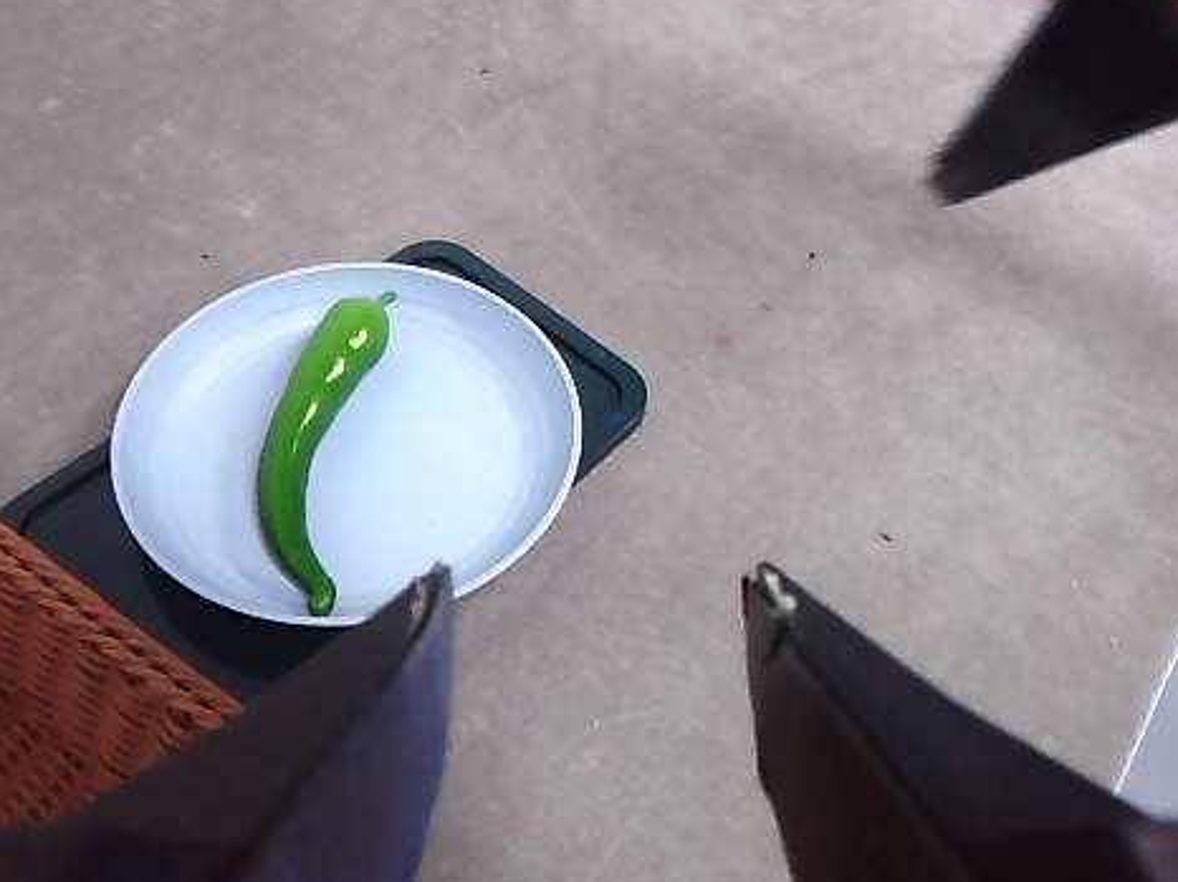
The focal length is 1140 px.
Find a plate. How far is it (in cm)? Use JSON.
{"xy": [446, 461], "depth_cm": 53.1}
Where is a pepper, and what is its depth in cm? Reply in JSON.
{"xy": [345, 347], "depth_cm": 54.8}
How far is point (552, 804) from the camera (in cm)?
43.5
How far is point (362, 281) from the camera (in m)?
0.58
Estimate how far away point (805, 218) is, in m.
0.67
